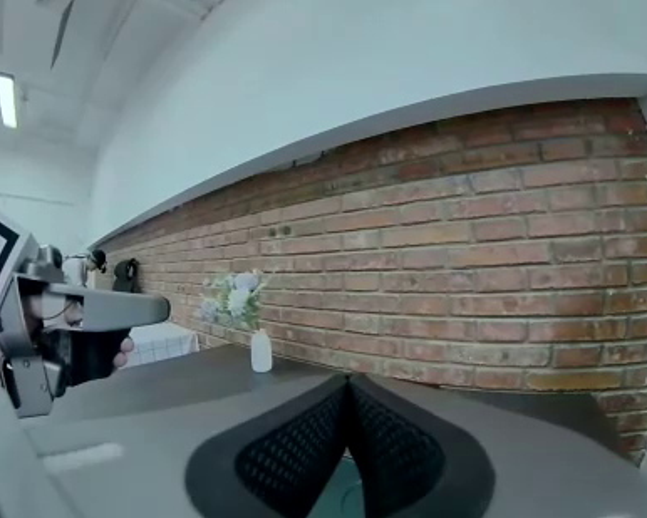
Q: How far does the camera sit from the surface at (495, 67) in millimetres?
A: 366
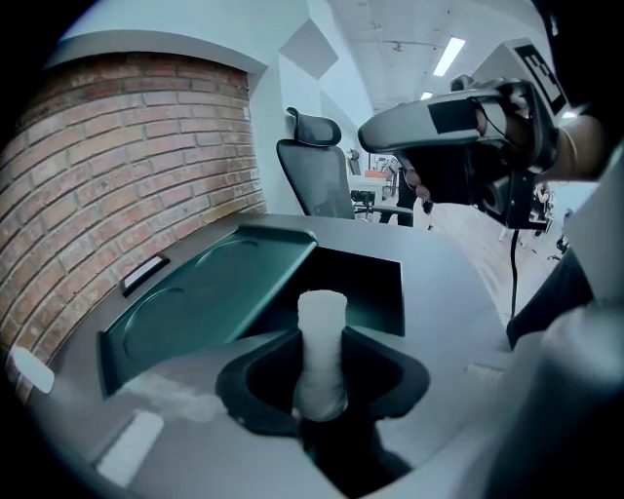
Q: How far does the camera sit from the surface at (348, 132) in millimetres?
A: 1593
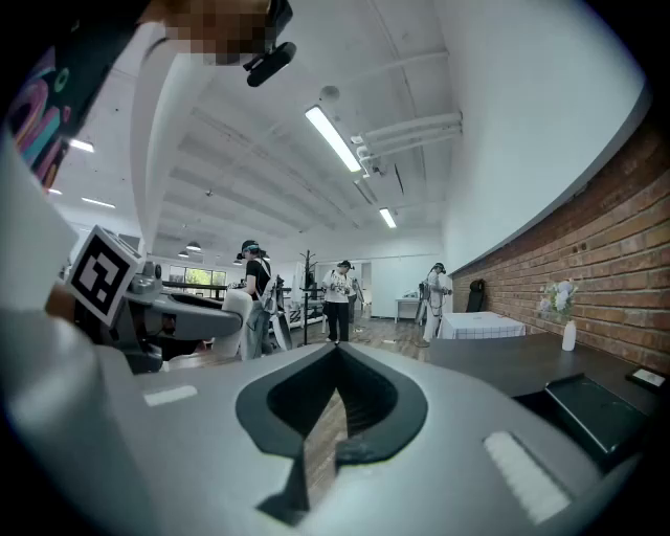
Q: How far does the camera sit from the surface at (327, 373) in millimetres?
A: 89
